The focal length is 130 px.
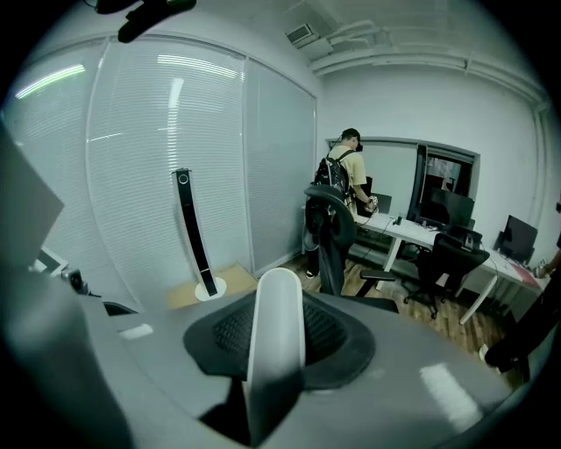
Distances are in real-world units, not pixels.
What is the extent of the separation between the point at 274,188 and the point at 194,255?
3.354 ft

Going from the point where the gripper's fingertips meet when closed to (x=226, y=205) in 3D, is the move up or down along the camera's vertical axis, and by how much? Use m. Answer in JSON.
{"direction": "up", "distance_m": 0.220}

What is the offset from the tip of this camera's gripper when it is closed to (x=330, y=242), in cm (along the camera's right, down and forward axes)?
(15.1, -0.2, 26.7)

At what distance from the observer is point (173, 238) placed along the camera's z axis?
82.1 centimetres

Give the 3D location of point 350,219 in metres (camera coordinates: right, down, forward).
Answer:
(0.153, -0.012, 0.272)

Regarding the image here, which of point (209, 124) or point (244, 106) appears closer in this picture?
point (209, 124)

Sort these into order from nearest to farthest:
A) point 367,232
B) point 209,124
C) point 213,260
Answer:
point 209,124 < point 213,260 < point 367,232

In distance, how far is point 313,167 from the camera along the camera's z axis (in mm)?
1808

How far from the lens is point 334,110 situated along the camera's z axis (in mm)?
1564

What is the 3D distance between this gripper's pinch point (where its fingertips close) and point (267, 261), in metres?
1.584

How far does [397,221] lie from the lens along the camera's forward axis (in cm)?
114.4

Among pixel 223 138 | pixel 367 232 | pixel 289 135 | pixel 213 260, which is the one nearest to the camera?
pixel 223 138

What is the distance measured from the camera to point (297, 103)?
4.218 ft

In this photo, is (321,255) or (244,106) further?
(244,106)

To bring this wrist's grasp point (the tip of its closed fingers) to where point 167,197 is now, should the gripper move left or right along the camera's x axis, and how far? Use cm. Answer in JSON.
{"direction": "left", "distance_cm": 76.8}

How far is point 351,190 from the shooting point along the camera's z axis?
1.130 metres

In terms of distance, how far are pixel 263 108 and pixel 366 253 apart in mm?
2426

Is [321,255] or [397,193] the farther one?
[397,193]

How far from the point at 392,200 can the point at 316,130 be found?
4.878 ft

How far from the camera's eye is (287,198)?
158.7 centimetres

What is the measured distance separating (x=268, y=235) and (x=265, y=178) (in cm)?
63.7

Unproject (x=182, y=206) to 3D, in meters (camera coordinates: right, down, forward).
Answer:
(-0.504, -0.096, 0.586)

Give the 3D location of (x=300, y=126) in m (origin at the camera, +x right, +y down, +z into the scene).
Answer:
(0.240, -1.230, 1.419)

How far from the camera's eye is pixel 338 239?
1.061 feet

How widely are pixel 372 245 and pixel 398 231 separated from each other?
1261mm

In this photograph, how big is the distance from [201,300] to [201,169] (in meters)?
0.945

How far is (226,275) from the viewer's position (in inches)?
41.30
